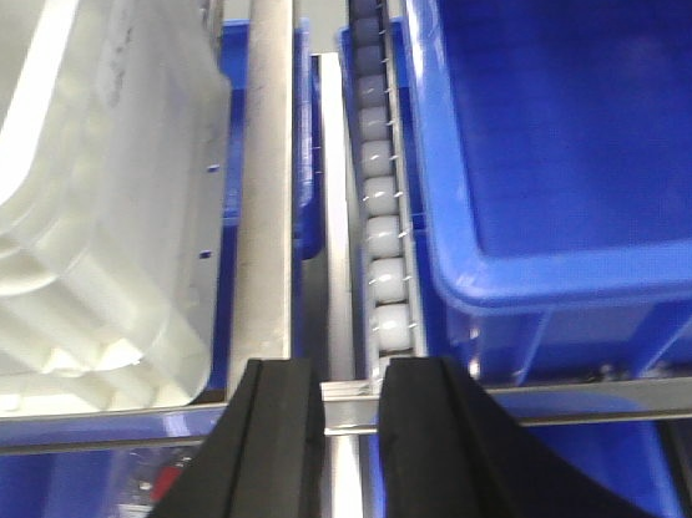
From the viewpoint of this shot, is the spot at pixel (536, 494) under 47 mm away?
no
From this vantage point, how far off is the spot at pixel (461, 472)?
82 mm
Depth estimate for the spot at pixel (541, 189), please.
434 mm
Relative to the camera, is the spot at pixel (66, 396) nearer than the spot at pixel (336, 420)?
yes
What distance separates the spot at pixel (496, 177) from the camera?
443 mm
